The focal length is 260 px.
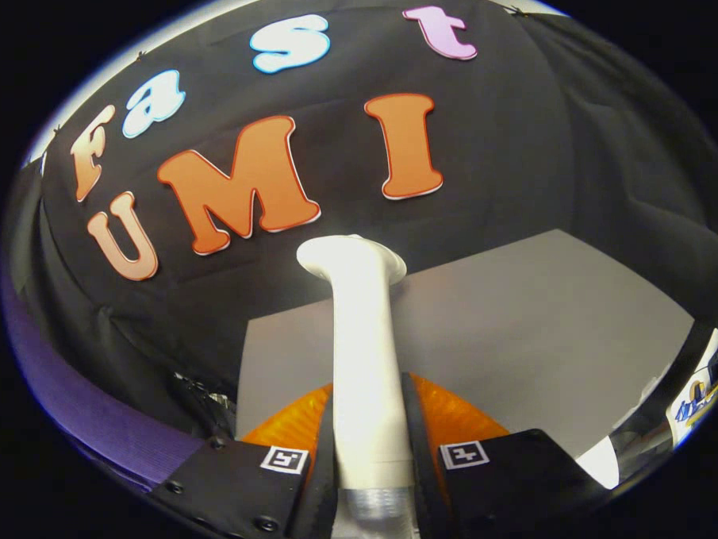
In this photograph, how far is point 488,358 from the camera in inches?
8.68

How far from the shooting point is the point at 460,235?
0.817 meters

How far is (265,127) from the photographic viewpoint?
563 millimetres

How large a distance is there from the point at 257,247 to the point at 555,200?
1.099 meters

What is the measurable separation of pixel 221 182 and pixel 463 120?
727 millimetres

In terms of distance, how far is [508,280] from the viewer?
1.062 ft

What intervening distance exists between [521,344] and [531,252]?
0.233 meters

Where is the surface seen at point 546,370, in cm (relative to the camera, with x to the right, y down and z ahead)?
(17.6, 10.9, 18.1)

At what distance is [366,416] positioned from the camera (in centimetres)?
9.4

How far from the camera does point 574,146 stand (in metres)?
0.633

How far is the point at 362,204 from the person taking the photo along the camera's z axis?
2.380 feet

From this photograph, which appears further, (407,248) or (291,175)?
(407,248)

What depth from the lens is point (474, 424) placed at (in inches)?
3.18

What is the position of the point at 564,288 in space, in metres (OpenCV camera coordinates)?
(0.280, 0.027, 0.274)

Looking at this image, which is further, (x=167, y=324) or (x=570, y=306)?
(x=167, y=324)

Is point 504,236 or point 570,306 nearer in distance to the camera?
point 570,306

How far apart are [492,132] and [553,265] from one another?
1.904 feet
